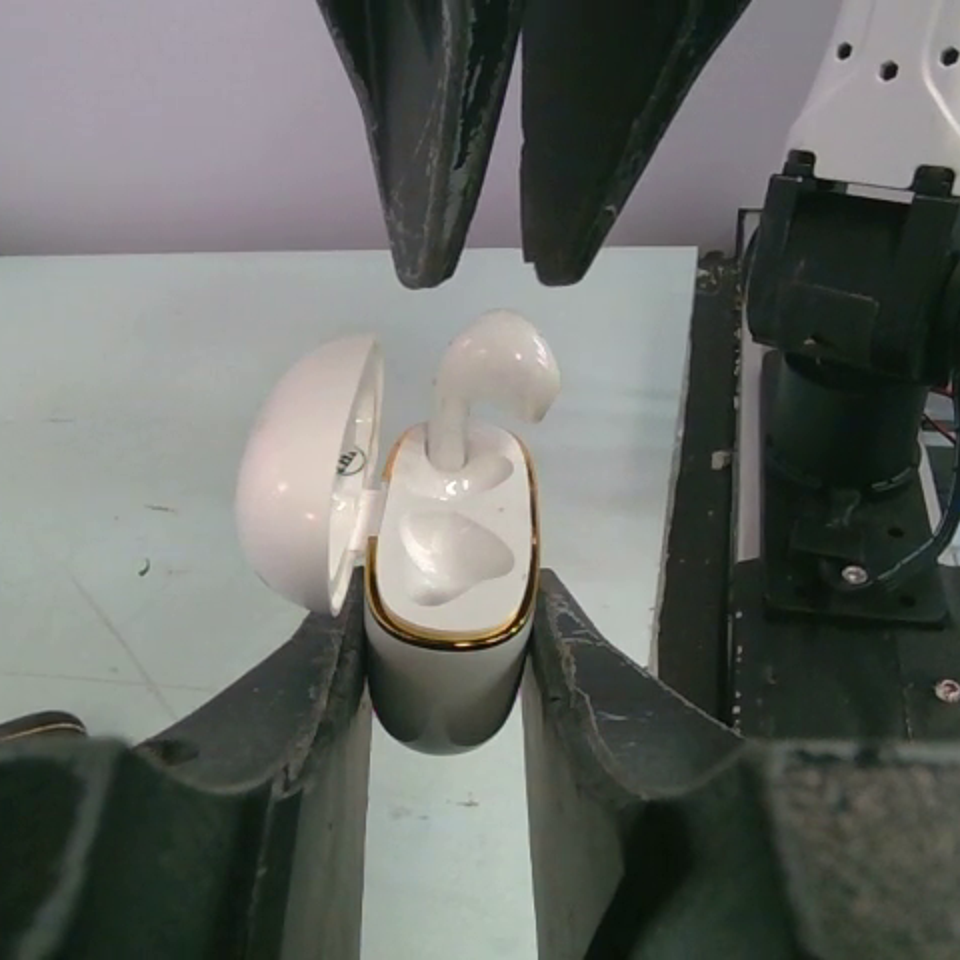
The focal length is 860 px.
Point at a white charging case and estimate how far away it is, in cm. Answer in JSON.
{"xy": [333, 515], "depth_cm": 10.2}
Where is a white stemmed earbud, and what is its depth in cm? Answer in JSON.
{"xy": [499, 369], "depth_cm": 12.7}
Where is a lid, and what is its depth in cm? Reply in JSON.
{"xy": [309, 459], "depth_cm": 10.3}
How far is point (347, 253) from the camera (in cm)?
70.1
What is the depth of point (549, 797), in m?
0.088
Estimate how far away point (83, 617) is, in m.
0.411
